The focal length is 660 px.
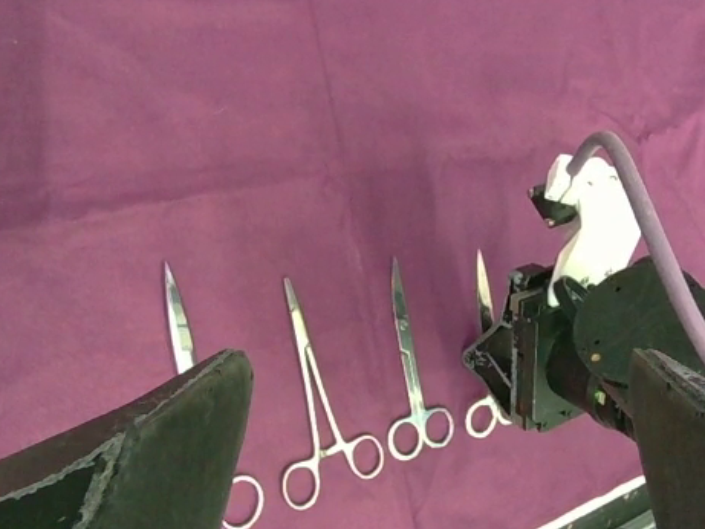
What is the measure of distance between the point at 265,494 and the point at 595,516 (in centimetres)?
28.9

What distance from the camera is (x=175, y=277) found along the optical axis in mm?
387

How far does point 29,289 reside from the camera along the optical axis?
1.168ft

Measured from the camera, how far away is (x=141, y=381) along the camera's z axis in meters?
0.376

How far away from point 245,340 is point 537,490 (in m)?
0.259

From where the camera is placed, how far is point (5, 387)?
34.8 cm

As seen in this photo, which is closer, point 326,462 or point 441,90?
point 326,462

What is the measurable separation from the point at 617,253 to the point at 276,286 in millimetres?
204

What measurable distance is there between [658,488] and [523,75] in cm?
44.4

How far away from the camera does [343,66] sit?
1.451ft

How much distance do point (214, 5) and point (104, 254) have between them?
0.529ft

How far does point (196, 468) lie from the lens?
120mm

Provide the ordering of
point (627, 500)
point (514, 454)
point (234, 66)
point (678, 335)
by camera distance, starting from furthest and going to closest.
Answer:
point (627, 500) → point (514, 454) → point (234, 66) → point (678, 335)

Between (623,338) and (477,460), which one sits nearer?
(623,338)

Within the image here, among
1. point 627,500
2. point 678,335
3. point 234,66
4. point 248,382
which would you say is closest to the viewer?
point 248,382

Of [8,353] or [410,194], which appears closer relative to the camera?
[8,353]

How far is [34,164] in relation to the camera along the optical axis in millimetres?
361

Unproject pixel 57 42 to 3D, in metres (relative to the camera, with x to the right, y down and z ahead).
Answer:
(-0.153, -0.117, 0.369)

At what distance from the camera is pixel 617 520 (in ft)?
1.759

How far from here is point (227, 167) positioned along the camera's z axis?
404 mm

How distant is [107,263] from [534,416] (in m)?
0.251

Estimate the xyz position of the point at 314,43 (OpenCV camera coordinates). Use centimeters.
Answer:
(-2.3, -14.2, 43.4)

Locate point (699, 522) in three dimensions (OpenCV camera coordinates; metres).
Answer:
(0.057, 0.042, 0.101)
